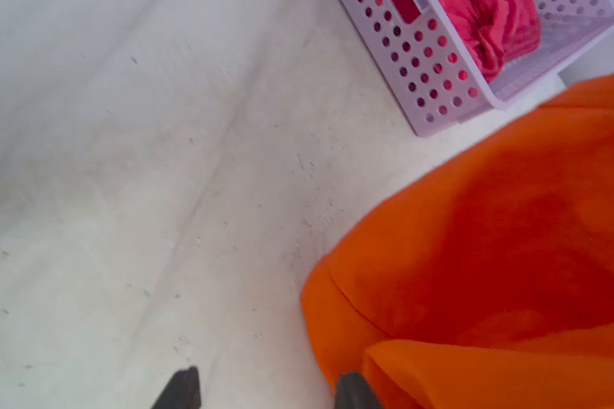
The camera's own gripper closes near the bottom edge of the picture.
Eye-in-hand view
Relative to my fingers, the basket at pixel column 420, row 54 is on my right.
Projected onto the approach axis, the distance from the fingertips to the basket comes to 27.3 cm.
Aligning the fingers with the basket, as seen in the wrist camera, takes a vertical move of 2.1 cm up.
